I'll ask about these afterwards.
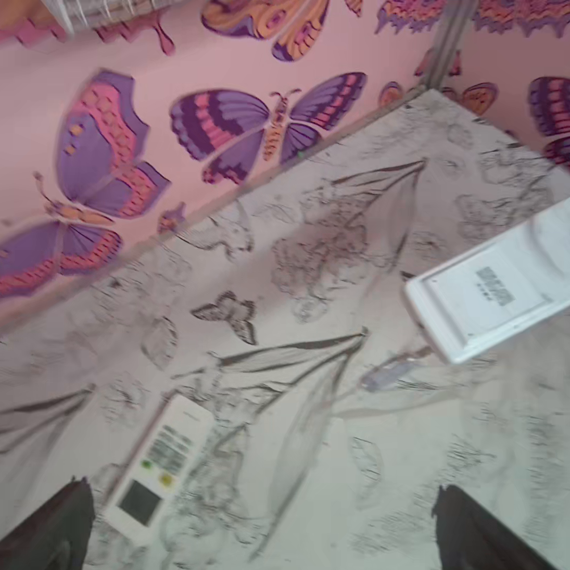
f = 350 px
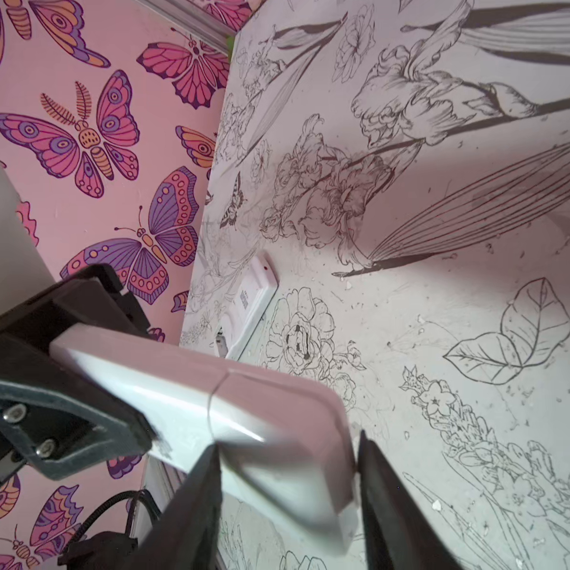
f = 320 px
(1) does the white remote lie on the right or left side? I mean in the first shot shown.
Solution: Left.
